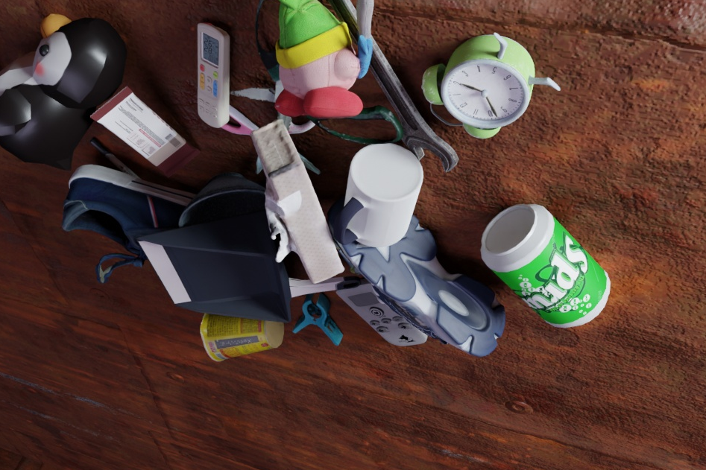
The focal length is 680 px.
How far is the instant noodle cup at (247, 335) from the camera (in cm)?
113.9
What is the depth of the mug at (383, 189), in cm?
76.3
